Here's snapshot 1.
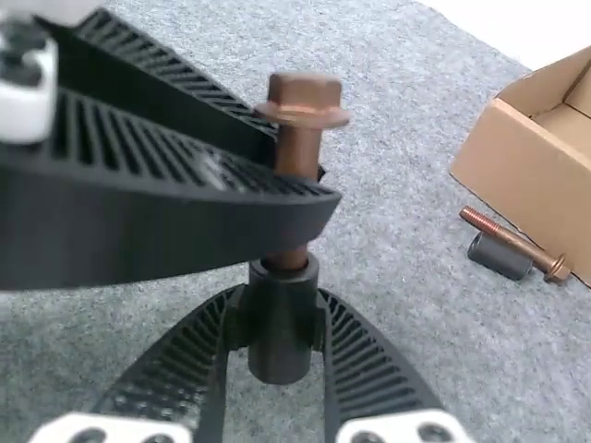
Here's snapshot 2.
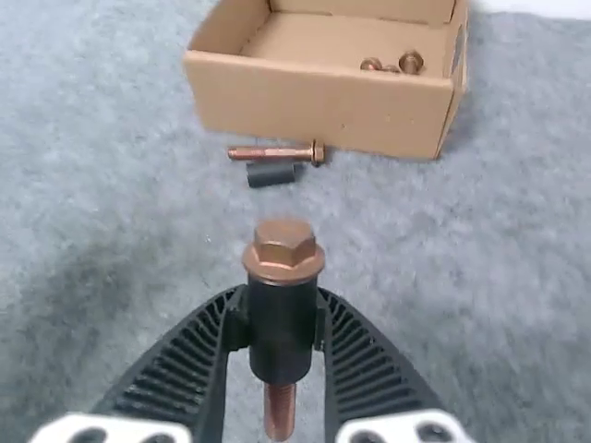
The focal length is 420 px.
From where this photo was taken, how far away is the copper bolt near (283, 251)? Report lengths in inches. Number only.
4.2
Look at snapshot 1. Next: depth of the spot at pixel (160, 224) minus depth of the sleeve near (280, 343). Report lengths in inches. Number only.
-2.2
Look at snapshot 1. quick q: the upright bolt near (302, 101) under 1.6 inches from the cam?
no
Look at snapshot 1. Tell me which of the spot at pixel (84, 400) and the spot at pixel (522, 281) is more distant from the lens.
spot at pixel (522, 281)
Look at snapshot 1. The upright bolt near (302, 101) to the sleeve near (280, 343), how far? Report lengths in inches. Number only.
2.7
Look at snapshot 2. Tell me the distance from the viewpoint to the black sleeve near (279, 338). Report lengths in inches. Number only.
4.6
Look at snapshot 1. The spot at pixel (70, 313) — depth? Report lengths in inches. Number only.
8.3
